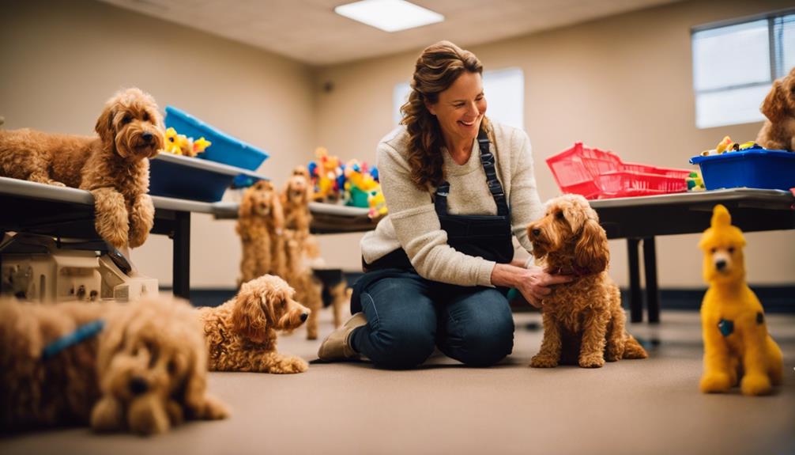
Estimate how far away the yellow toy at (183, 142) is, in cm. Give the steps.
Edges: (165, 131), (211, 145)
True span ~ 24.8 cm
Span in the image = sqrt((211 - 165)**2 + (145 - 131)**2) = 48 px
Focal length ~ 680 px
Depth = focal length * true span / span in the image = 680 * 24.8 / 48 = 351.3 cm
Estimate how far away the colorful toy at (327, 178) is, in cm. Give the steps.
Edges: (323, 147), (323, 202)
True span ~ 39.7 cm
Span in the image = 202 - 147 = 55 px
Depth = focal length * true span / span in the image = 680 * 39.7 / 55 = 490.8 cm
